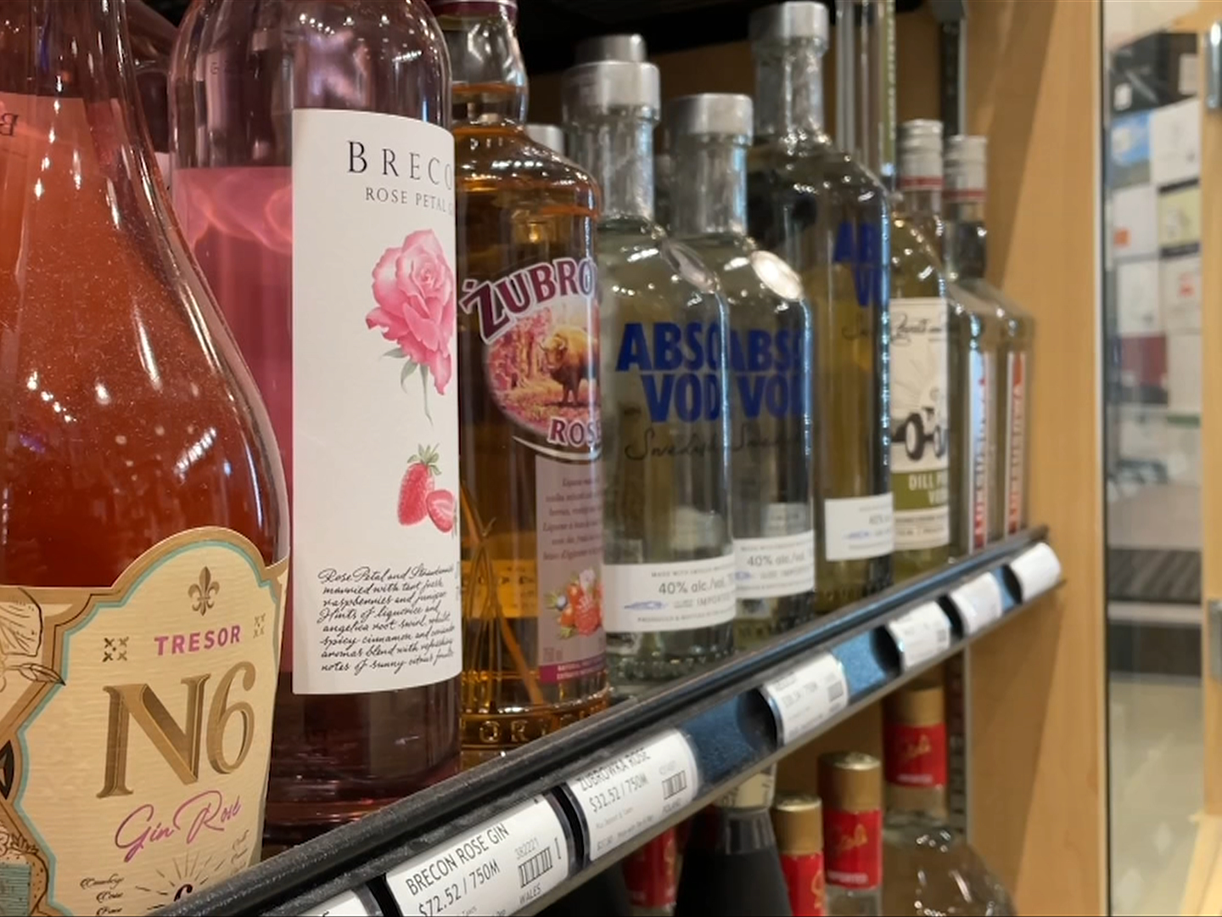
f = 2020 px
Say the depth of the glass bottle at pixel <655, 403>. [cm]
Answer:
~79.6cm
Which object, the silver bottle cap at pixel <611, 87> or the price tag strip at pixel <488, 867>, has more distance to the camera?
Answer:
The silver bottle cap
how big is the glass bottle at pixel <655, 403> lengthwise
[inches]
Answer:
~9.5in
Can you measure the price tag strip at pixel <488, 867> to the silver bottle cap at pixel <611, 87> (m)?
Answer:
~0.332m
